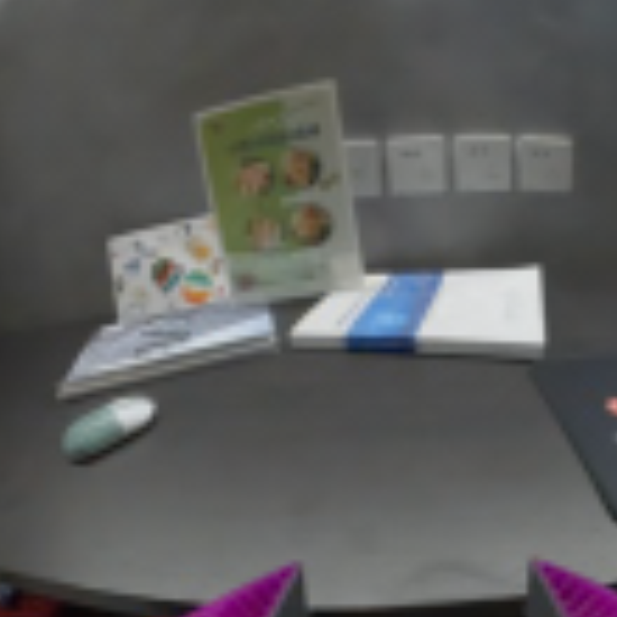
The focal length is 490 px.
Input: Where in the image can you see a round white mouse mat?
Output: The camera can't see the round white mouse mat from here.
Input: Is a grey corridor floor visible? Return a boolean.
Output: false
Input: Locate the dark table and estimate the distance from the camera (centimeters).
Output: (395, 513), 31.5cm
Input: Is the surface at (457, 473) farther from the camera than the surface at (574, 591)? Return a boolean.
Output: true
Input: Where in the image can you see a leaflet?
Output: (171, 333)
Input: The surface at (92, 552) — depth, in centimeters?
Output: 31.6cm
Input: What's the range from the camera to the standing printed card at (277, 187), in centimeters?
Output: 70.4cm
